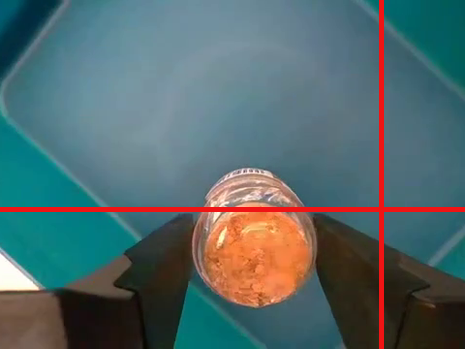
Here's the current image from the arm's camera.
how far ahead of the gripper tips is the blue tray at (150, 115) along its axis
70 millimeters

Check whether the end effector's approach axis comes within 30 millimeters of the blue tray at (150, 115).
No

